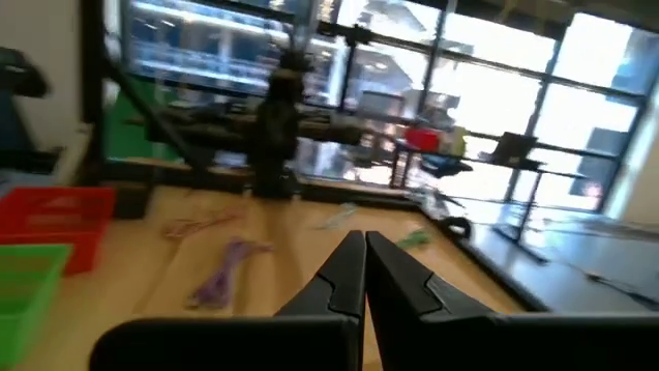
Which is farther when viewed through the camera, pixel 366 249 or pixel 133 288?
pixel 133 288

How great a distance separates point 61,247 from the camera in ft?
1.116

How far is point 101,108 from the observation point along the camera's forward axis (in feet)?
2.144

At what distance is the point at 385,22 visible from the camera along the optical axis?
11.268ft

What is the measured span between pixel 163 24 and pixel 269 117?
3.425 meters

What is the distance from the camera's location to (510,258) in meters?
2.774

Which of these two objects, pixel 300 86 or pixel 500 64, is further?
pixel 500 64

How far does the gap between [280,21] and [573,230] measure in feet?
12.528

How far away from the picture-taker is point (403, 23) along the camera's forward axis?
344.6 centimetres

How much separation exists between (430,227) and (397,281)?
716 mm

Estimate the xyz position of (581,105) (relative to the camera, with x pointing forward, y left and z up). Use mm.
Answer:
(3781, -2913, 925)

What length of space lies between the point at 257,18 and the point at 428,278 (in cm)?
368.4

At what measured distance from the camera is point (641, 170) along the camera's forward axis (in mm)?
3810

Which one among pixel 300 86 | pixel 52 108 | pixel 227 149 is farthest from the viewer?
pixel 52 108

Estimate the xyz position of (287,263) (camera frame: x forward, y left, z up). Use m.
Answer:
(0.499, 0.063, -0.116)

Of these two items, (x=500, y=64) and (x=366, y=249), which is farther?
(x=500, y=64)

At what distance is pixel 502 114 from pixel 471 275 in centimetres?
378.1

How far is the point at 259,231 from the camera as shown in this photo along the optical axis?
586 mm

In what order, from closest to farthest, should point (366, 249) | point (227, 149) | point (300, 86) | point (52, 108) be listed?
point (366, 249)
point (300, 86)
point (227, 149)
point (52, 108)

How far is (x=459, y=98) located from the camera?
3.703 meters

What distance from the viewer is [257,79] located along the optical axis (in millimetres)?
3441

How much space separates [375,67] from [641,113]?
319.8 cm

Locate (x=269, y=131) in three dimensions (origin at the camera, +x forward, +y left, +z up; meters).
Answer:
(0.554, 0.098, 0.089)
